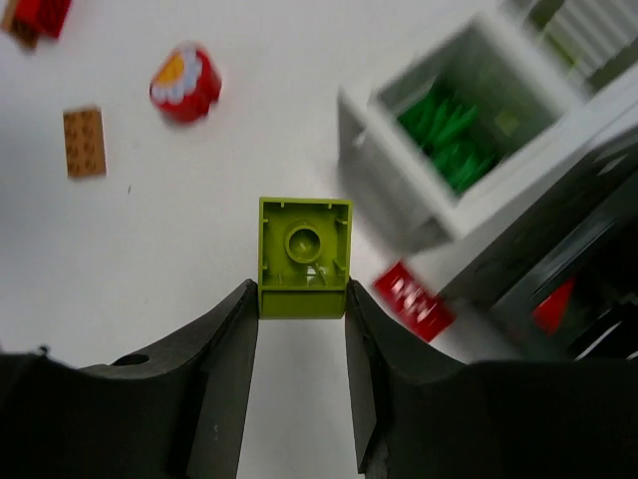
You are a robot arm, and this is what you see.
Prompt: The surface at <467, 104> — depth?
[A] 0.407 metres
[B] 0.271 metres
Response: [B]

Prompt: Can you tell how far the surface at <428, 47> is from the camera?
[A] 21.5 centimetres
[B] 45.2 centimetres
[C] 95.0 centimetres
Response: [A]

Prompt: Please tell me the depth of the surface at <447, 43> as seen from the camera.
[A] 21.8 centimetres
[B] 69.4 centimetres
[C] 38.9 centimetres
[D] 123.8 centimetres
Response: [A]

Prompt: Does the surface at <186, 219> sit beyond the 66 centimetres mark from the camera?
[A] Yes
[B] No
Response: [B]

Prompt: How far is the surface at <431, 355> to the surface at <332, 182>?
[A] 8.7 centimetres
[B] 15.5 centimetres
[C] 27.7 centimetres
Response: [C]

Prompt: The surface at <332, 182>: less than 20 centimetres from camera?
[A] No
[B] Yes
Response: [A]

